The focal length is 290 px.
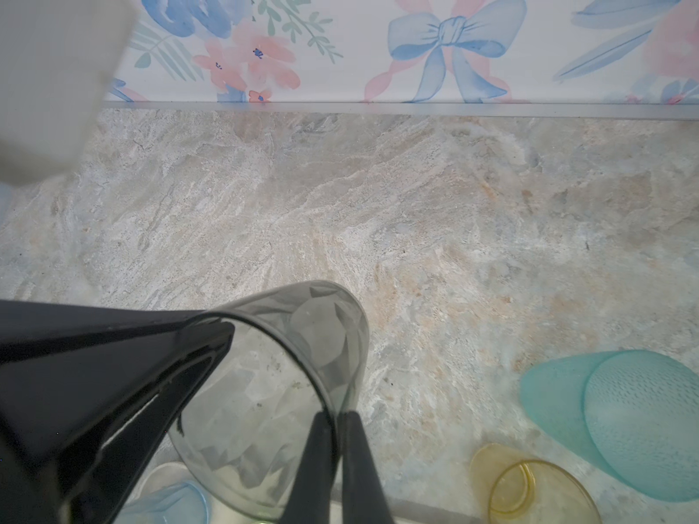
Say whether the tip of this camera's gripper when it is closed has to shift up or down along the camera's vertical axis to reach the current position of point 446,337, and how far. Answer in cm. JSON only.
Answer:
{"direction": "down", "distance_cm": 2.6}

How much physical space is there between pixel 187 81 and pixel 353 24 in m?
0.271

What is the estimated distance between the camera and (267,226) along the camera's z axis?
1.253 ft

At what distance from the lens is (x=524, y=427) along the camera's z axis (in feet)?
0.969

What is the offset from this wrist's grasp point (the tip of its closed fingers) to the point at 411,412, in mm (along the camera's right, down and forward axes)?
(67, 95, 212)

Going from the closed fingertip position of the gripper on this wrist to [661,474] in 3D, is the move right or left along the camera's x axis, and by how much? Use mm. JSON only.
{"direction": "right", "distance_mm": 188}

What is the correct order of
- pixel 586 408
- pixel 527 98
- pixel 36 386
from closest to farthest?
1. pixel 36 386
2. pixel 586 408
3. pixel 527 98

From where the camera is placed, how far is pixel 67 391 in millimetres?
58

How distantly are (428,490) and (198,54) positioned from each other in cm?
56.4

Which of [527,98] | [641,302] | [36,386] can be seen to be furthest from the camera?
[527,98]

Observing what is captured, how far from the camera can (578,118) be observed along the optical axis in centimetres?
38.3

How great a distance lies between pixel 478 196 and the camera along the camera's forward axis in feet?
1.201

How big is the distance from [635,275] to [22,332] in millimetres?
460

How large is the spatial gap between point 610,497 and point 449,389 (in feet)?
0.513

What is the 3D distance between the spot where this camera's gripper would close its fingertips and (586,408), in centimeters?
18.7

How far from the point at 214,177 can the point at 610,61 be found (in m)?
0.515

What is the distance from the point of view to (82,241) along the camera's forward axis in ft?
1.322

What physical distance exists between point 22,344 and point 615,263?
45.0 cm

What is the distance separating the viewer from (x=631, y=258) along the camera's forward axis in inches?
13.01

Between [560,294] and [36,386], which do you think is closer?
[36,386]

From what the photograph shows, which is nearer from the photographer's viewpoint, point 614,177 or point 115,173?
point 614,177

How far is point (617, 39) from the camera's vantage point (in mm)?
336

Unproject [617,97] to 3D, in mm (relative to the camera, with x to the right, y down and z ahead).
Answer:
(350, -201, 397)

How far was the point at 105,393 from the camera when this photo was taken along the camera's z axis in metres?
0.063

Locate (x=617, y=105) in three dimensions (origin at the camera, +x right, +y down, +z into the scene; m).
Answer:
(0.346, -0.189, 0.393)

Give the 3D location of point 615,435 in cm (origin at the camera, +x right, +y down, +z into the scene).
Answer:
(16.5, 10.0, 18.8)
